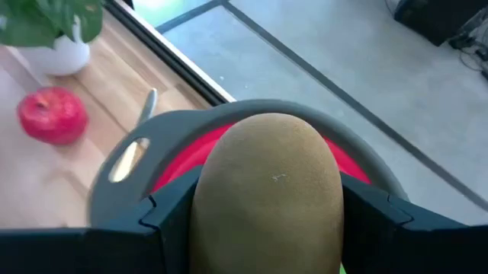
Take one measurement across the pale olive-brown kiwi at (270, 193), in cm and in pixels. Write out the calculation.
True size ≈ 4.7 cm
Opposite edges: (194, 193), (341, 193)
Size in pixels = 341 - 194 = 147 px
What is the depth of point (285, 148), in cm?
7.8
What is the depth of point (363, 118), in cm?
163.6
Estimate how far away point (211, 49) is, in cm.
169.9
